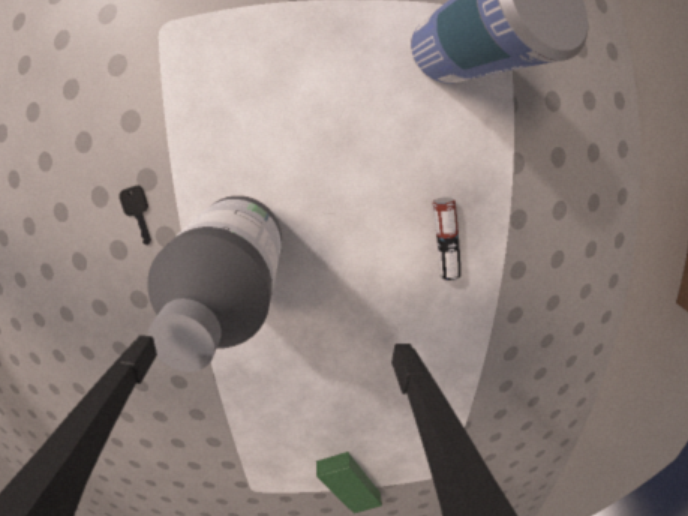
### I need the actual distance from the battery located at [447, 237] to the bottle located at [213, 282], not the on-screen one.
18.2 centimeters.

### In this picture, how far from the camera is the block located at [348, 482]?
35.7 centimeters.

### Tell me how far into the scene the can located at [499, 32] sits, measured from the camera.
11.8 centimeters.

### How far does the battery located at [447, 237] lie from the point of view of this shot?
26.1 centimeters.

### How far from the camera would you say the spot at [33, 240] is?
23.7 centimeters.

### So how far away from us is the bottle located at [213, 282] in this picture?
14.7 centimeters.

